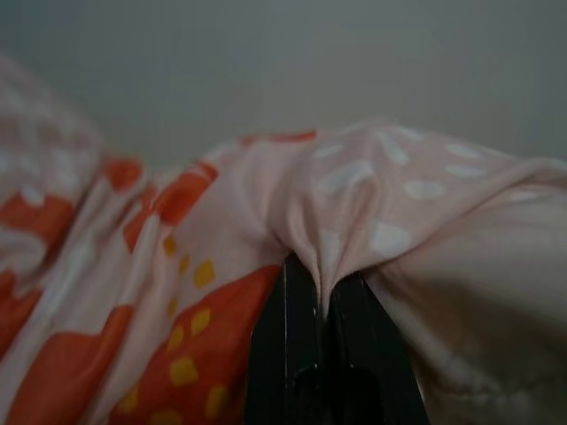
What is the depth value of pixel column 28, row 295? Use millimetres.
Around 137 mm.
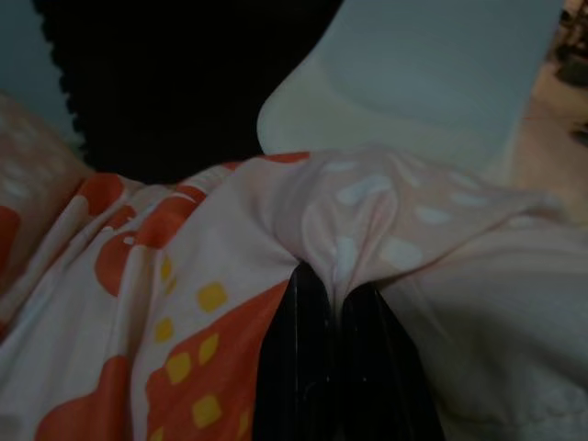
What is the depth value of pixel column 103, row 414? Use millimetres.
Around 108 mm.
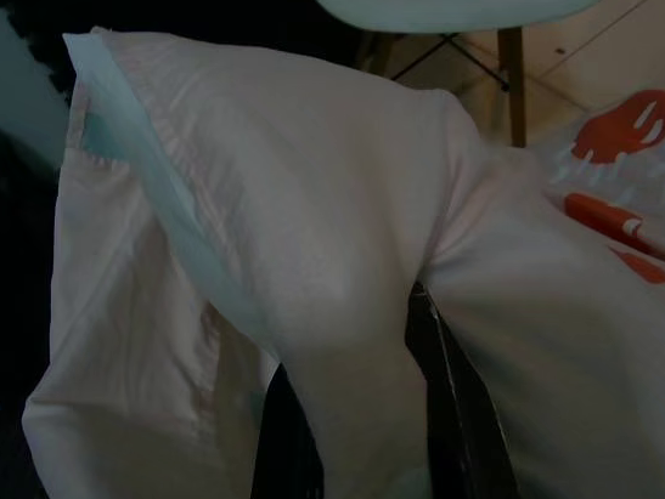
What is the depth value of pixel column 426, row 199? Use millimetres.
Around 99 mm.
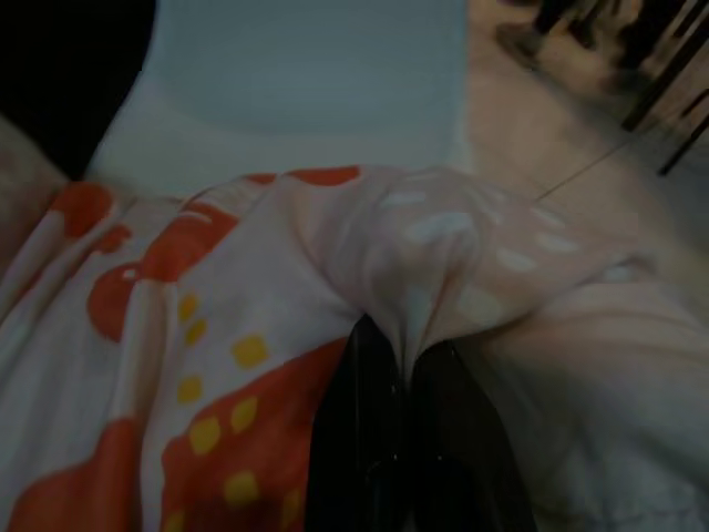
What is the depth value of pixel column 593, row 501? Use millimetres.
Around 83 mm.
